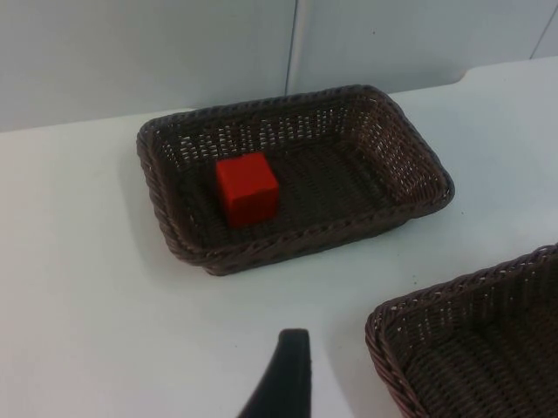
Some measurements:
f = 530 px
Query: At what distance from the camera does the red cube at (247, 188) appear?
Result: 511 mm.
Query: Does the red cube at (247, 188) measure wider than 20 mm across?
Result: yes
